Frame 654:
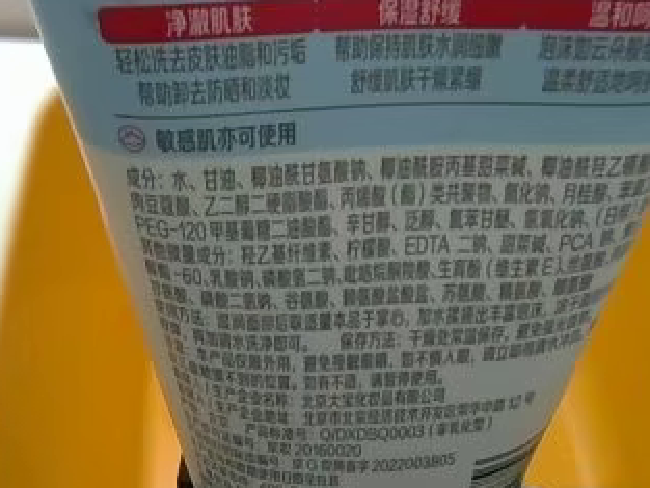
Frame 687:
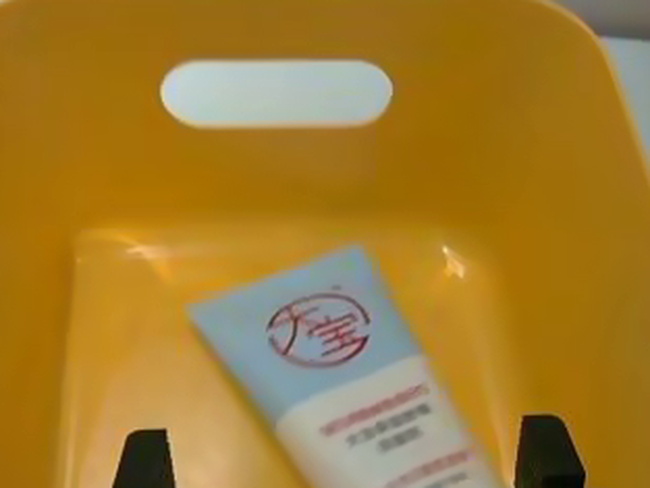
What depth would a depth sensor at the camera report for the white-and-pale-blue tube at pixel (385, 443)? About 11.2 in
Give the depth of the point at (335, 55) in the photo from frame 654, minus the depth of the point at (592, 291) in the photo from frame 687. -7.7 in
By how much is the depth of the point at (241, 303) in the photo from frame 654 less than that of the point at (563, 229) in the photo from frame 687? 7.8 in
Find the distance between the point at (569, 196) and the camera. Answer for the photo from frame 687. About 11.1 in
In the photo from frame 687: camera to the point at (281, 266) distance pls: About 13.4 in
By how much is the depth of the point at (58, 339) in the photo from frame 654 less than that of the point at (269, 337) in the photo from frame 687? 2.5 in
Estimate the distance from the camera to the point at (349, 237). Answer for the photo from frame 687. About 13.8 in
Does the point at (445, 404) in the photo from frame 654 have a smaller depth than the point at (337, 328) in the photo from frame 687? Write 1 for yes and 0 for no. 1
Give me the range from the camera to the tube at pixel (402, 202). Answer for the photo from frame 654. About 3.2 in
